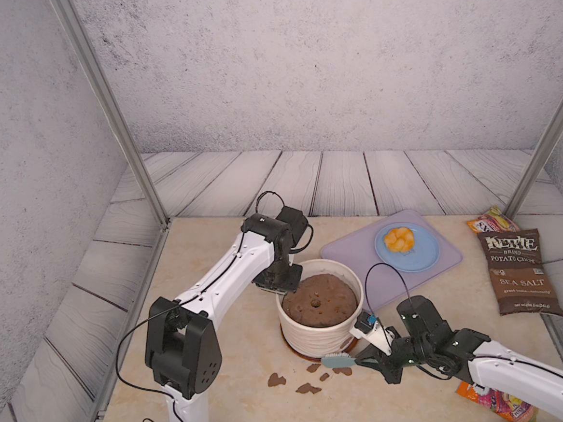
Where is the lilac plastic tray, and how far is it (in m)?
(447, 256), 1.119 m
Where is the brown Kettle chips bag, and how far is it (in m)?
(513, 257), 1.073 m
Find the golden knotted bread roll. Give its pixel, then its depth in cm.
(399, 240), 112.3 cm
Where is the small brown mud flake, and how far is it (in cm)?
(306, 387), 87.3 cm
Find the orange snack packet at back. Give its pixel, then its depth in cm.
(493, 220), 118.0 cm
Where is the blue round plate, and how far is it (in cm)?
(424, 254), 112.6 cm
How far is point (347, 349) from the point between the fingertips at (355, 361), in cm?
10.5
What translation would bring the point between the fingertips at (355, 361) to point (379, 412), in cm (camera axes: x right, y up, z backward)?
5.9, -12.9, -3.8
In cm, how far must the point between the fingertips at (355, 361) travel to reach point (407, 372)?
17.8
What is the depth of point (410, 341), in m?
0.715
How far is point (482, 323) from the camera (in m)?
0.986
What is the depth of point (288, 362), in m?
0.909
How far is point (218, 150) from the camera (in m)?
1.081
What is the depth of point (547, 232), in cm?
110.5
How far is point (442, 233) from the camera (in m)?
1.184
